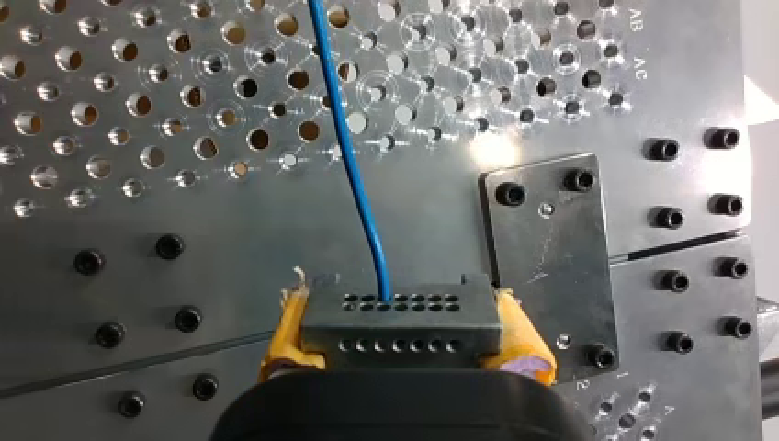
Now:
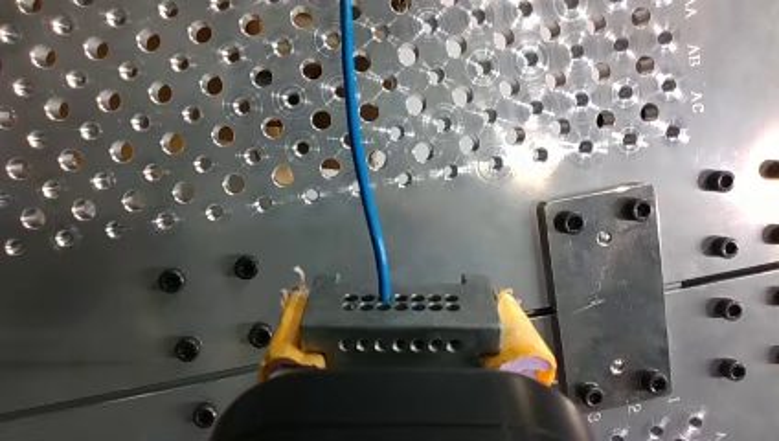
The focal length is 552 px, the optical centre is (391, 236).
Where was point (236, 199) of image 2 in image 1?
[156, 174]
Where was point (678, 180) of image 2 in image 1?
[622, 150]
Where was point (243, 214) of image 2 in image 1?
[163, 189]
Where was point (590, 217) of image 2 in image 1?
[532, 189]
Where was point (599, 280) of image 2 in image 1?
[542, 253]
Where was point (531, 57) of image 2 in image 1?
[469, 22]
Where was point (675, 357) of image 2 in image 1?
[622, 331]
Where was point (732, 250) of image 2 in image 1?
[677, 221]
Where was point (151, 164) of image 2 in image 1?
[62, 137]
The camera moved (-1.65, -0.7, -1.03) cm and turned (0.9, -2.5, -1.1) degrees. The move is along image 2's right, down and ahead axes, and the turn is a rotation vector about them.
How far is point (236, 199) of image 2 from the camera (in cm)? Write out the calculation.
Same point in image 1: (156, 174)
Lens distortion: small
Corrected for the turn = (156, 174) rotated by (-0.9, 2.5, 1.1) degrees = (185, 180)
Parallax in x = 185 - 236 = -51 px
Pixels from centre = 185 - 391 = -206 px
Depth = (focal length * move right - pixels from centre * move ahead) / parallax = (552 * (-1.65) - (-206) * (-1.03)) / (-51) = (-910.8 - 212.18) / (-51) = -1122.98 / (-51) = 22.0 cm
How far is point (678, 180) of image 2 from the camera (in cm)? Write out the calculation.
Same point in image 1: (622, 150)
Lens distortion: small
Corrected for the turn = (622, 150) rotated by (-0.9, 2.5, 1.1) degrees = (652, 162)
Parallax in x = 652 - 678 = -26 px
Pixels from centre = 652 - 391 = 261 px
Depth = (focal length * move right - pixels from centre * move ahead) / parallax = (552 * (-1.65) - 261 * (-1.03)) / (-26) = (-910.8 - (-268.83)) / (-26) = -641.97 / (-26) = 24.7 cm
